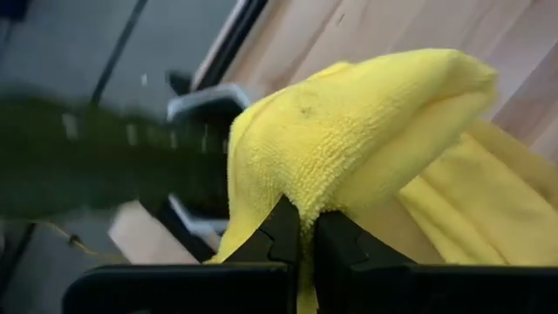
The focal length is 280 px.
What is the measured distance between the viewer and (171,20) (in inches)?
59.96

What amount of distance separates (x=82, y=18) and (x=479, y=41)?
221.3 centimetres

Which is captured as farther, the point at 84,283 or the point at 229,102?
the point at 229,102

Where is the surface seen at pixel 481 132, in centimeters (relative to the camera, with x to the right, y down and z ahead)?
(21.4, -2.9, 29.9)

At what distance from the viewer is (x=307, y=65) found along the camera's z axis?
374 millimetres

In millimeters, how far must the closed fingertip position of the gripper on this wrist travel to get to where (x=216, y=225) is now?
187

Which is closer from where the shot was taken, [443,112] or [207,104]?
[443,112]

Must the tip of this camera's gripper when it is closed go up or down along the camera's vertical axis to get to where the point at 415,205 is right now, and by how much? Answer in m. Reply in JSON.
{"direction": "down", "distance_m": 0.030}

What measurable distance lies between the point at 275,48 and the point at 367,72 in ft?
1.01

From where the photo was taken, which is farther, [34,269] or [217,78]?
[34,269]

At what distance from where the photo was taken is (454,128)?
0.12 m

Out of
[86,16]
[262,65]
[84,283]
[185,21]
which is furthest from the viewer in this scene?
[86,16]

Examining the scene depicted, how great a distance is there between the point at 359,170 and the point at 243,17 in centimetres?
37.0

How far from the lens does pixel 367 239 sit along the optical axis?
0.225 ft

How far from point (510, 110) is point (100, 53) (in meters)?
2.05

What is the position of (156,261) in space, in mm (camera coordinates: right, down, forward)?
(-207, 170, 467)

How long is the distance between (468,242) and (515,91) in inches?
6.58

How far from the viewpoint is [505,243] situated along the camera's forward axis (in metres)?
0.27

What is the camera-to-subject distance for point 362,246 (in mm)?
65

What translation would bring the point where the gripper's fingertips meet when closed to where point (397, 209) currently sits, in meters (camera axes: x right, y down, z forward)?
(0.120, 0.037, 0.206)

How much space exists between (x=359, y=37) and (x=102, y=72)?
6.059ft

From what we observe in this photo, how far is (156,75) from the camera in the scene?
61.52 inches

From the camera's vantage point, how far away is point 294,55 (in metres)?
0.38

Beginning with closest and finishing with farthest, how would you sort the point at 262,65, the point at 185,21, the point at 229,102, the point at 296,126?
the point at 296,126 < the point at 229,102 < the point at 262,65 < the point at 185,21

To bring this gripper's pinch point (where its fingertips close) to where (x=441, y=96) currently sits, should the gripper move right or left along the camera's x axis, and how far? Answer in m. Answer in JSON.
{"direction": "right", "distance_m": 0.054}

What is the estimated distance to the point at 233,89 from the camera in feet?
0.86

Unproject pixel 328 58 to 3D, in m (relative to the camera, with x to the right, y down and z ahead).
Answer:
(0.061, -0.131, 0.364)
